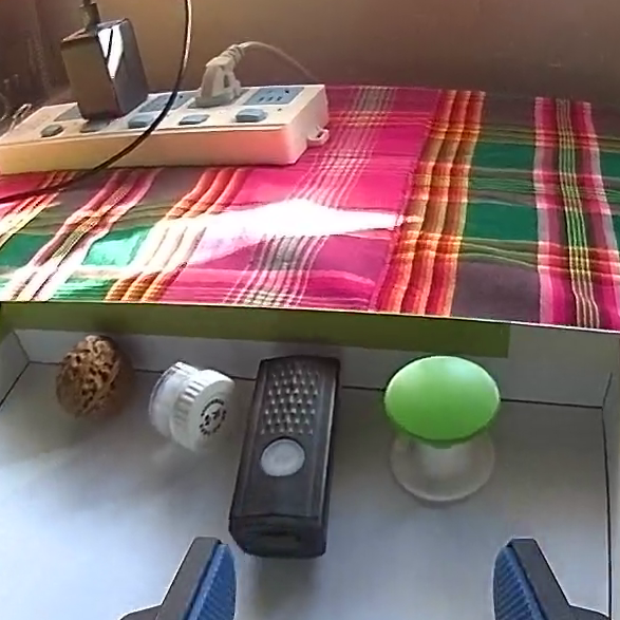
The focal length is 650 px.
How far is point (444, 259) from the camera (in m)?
0.28
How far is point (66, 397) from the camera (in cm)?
21.5
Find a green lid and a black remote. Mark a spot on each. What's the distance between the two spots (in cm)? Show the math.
Green lid: at (443, 399), depth ≈ 18.2 cm
Black remote: at (278, 519), depth ≈ 17.1 cm
Difference across the image ≈ 5.5 cm
Depth difference = 18.2 − 17.1 = 1.1 cm
Straight-line distance = √(difference across the image² + depth difference²) = √(5.5² + 1.1²) = 5.6 cm
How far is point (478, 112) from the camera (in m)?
0.41
